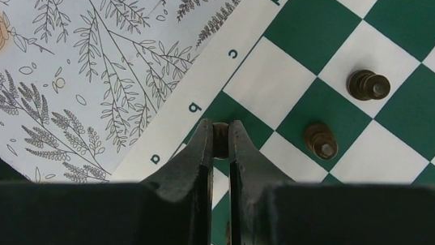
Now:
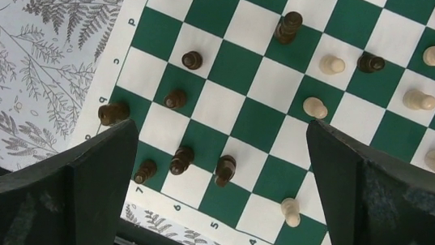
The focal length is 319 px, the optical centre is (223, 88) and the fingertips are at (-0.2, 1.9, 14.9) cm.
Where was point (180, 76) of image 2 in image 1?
[330, 104]
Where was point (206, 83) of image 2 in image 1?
[371, 125]
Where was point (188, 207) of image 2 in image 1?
out of view
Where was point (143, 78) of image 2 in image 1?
[270, 91]
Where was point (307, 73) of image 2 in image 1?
out of view
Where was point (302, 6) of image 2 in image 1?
out of view
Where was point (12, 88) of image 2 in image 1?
[56, 54]
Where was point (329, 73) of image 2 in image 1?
out of view
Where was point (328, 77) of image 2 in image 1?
out of view
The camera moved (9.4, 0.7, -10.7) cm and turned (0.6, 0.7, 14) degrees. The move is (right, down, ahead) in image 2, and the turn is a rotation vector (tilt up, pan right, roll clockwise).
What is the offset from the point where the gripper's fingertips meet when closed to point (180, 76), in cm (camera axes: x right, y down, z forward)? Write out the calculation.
Match in image 1: (330, 104)
Lens distortion: small
Corrected for the turn = (330, 104) rotated by (-0.6, -0.7, -14) degrees = (327, 81)
Parallax in x = 327 − 180 = 147 px
Pixels from centre = 327 − 223 = 104 px
Depth = (focal length × move right − pixels from centre × move ahead) / parallax = (319 × 9.4 − 104 × (-10.7)) / 147 = (2998.6 − (-1112.8)) / 147 = 4111.4 / 147 = 28.0 cm
Right of the camera = (x − centre x) × depth / focal length = (180 − 223) × 28.0 / 319 = -3.8 cm
Down from the camera = (y − centre y) × depth / focal length = (76 − 88) × 28.0 / 319 = -1.1 cm
From the fingertips = (right, down, depth) − fingertips = (-3.8, -1.1, 28.0) − (-0.2, 1.9, 14.9) = (-3.6, -3.0, 13.1) cm
Would the fingertips close on that exact spot? no
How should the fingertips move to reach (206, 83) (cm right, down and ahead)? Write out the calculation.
Match in image 1: (371, 125)
Lens distortion: small
Corrected for the turn = (371, 125) rotated by (-0.6, -0.7, -14) degrees = (371, 92)
Parallax in x = 371 − 206 = 165 px
Pixels from centre = 371 − 223 = 148 px
Depth = (focal length × move right − pixels from centre × move ahead) / parallax = (319 × 9.4 − 148 × (-10.7)) / 165 = (2998.6 − (-1583.6)) / 165 = 4582.2 / 165 = 27.8 cm
Right of the camera = (x − centre x) × depth / focal length = (206 − 223) × 27.8 / 319 = -1.5 cm
Down from the camera = (y − centre y) × depth / focal length = (83 − 88) × 27.8 / 319 = -0.4 cm
From the fingertips = (right, down, depth) − fingertips = (-1.5, -0.4, 27.8) − (-0.2, 1.9, 14.9) = (-1.3, -2.3, 12.9) cm
Would the fingertips close on that exact spot? no
